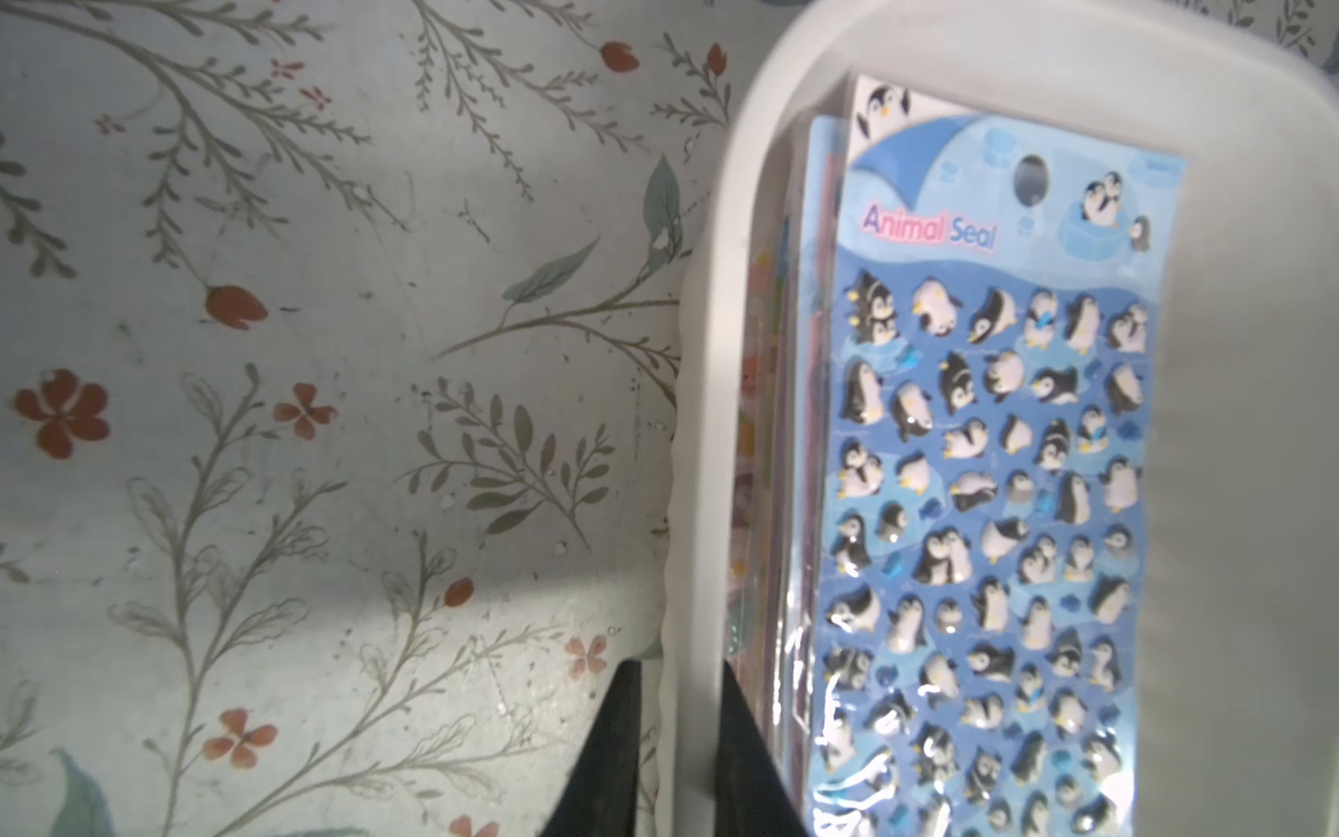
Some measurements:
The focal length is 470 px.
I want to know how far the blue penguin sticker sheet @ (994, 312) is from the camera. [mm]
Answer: 106 mm.
